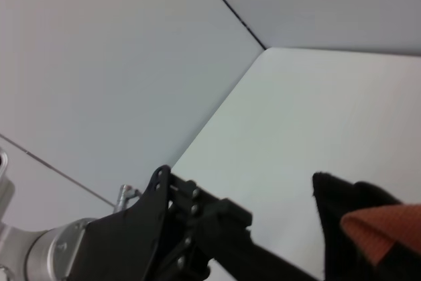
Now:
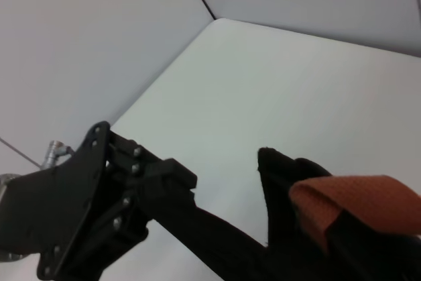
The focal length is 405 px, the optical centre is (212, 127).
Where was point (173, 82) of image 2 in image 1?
[230, 114]
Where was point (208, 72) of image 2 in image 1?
[262, 100]
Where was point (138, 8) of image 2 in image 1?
[191, 50]
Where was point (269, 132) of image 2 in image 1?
[328, 153]
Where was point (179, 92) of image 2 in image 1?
[236, 123]
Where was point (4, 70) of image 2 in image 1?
[78, 122]
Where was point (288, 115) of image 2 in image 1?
[346, 134]
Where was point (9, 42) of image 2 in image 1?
[80, 97]
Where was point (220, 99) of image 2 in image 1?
[277, 126]
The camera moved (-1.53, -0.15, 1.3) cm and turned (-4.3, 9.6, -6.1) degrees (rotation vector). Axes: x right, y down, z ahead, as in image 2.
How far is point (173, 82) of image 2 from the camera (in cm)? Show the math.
Same point in image 1: (230, 114)
Lens distortion: small
With the camera's turn undone = (230, 114) rotated by (4.3, -9.6, 6.1) degrees = (165, 82)
Disparity in x = 165 - 173 = -8 px, too small to triangulate
Depth by eye ≈ 67.1 cm
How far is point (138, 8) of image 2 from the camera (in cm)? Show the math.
Same point in image 1: (191, 50)
Lens distortion: small
With the camera's turn undone = (191, 50) rotated by (4.3, -9.6, 6.1) degrees = (131, 10)
Disparity in x = 131 - 138 = -7 px, too small to triangulate
Depth by eye ≈ 68.1 cm
